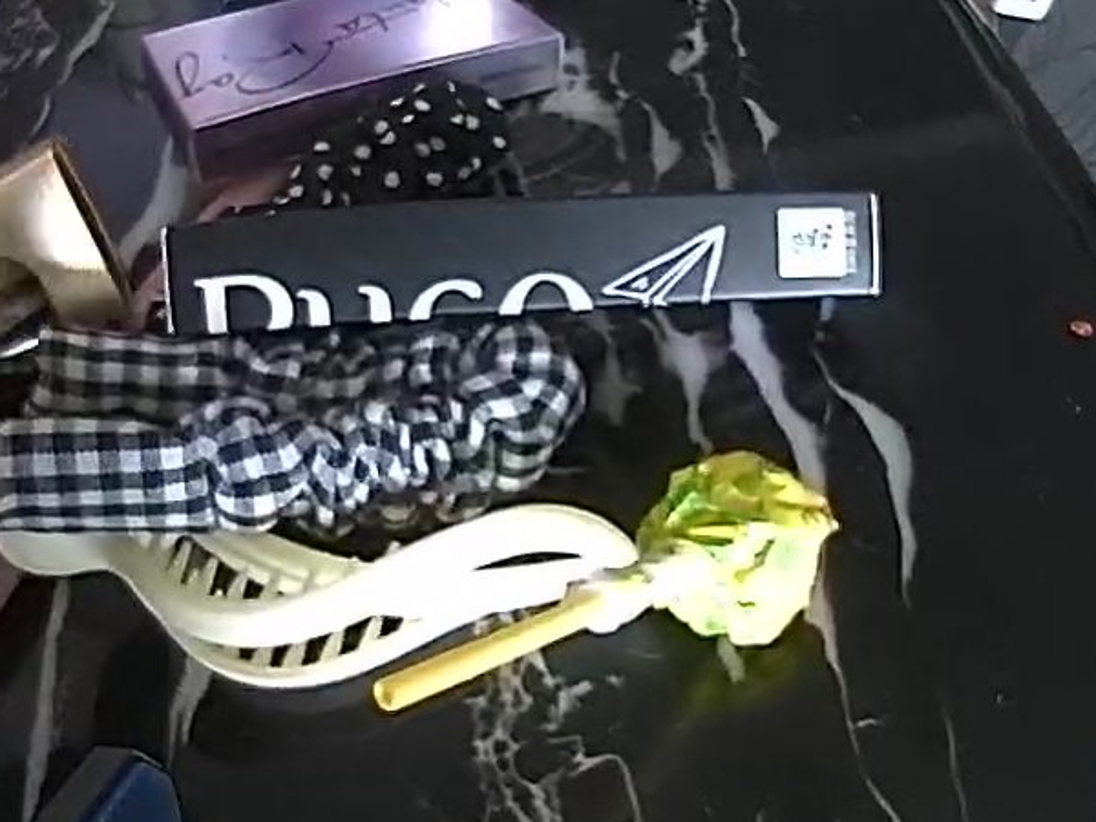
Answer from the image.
Q: In a photo editor, should I drag the green lollipop right or left to bring it horizontally closer to the checked scrunchie?
A: left
B: right
A: A
Q: From the camera's view, which of the two is not the rightmost: the checked scrunchie or the green lollipop?
A: the checked scrunchie
B: the green lollipop
A: A
